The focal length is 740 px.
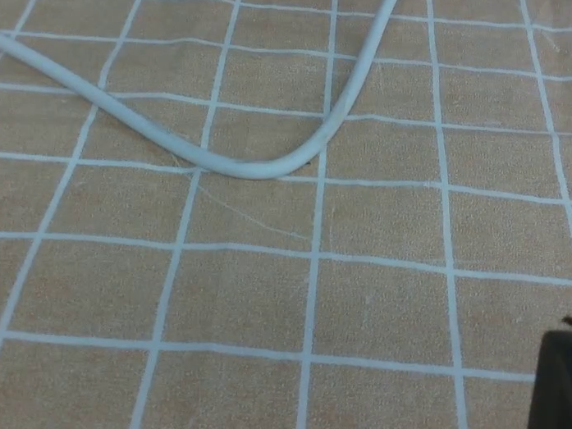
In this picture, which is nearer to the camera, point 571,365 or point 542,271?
point 571,365

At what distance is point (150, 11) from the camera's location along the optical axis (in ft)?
1.12

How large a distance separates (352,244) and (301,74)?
0.10m

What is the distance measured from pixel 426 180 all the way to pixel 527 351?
7.8cm

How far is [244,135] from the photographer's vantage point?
0.29m

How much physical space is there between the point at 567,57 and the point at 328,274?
18.5cm

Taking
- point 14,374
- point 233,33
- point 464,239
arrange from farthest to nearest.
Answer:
point 233,33, point 464,239, point 14,374

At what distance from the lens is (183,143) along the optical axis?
11.09 inches

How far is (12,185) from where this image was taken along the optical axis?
26.3 cm

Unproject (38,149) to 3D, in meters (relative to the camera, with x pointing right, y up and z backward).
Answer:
(-0.091, 0.024, -0.276)

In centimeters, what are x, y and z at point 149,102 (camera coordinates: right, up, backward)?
(-5.5, 4.5, -30.0)

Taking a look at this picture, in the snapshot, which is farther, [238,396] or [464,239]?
[464,239]

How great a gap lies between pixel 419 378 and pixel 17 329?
122 millimetres

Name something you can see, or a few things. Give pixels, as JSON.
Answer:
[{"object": "cord", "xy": [363, 66]}]

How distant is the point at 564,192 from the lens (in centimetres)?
28.8

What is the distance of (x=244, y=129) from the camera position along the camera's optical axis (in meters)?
0.29

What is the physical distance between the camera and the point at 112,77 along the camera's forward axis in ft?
1.01

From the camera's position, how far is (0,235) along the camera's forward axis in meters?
0.25
